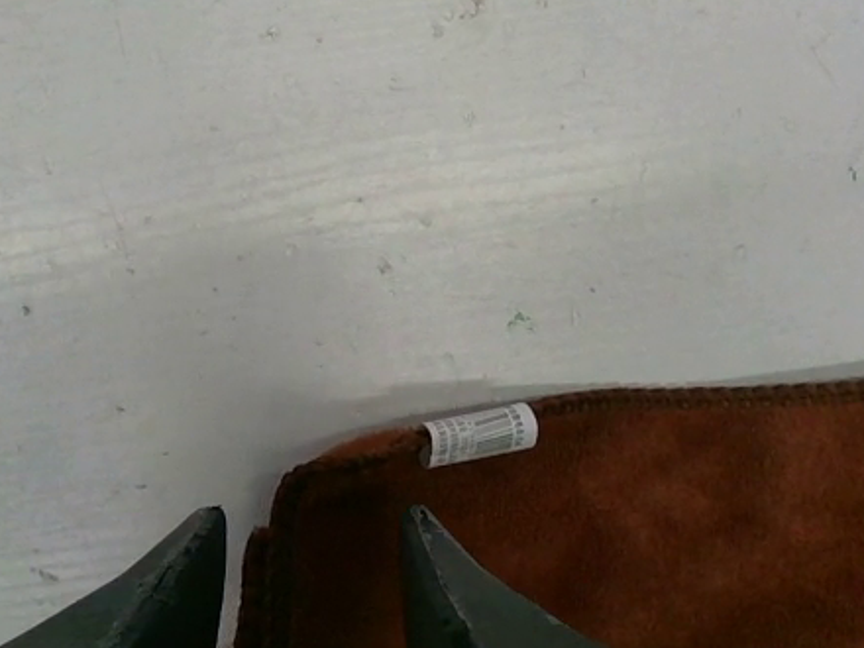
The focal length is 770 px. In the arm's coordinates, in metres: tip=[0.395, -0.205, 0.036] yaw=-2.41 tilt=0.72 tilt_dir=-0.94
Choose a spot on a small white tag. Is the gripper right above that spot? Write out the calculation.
Small white tag: at (497, 431)
Going straight down, the gripper lands at: (311, 503)
Gap right in the image ≈ 0.039 m
Gap up in the image ≈ 0.015 m
Image right, in the arm's axes = (cos(yaw), sin(yaw)) = (cos(-2.41), sin(-2.41)) = (-0.744, -0.668)
Image up, in the arm's axes = (-sin(yaw), cos(yaw)) = (0.668, -0.744)
Move = gap right × image right + gap up × image up = 0.039 × (-0.744, -0.668) + 0.015 × (0.668, -0.744) = (-0.019, -0.037) m
Target = tip + move = (0.395, -0.205) + (-0.019, -0.037) = (0.376, -0.242) m
Length of the move = √((-0.019)² + (-0.037)²) = 0.042 m
Lined up (within 0.02 m)? 0.042 ≥ 0.02, so no
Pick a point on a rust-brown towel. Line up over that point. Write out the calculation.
Rust-brown towel: at (756, 525)
Going straight down, the gripper lands at: (311, 503)
Gap right in the image ≈ 0.102 m
Gap up in the image ≈ -0.008 m
Image right, in the arm's axes = (cos(yaw), sin(yaw)) = (cos(-2.41), sin(-2.41)) = (-0.744, -0.668)
Image up, in the arm's axes = (-sin(yaw), cos(yaw)) = (0.668, -0.744)
Move = gap right × image right + gap up × image up = 0.102 × (-0.744, -0.668) + (-0.008) × (0.668, -0.744) = (-0.081, -0.062) m
Target = tip + move = (0.395, -0.205) + (-0.081, -0.062) = (0.314, -0.267) m
Length of the move = √((-0.081)² + (-0.062)²) = 0.102 m
Lined up already (within 0.02 m)? 0.102 ≥ 0.02, so no
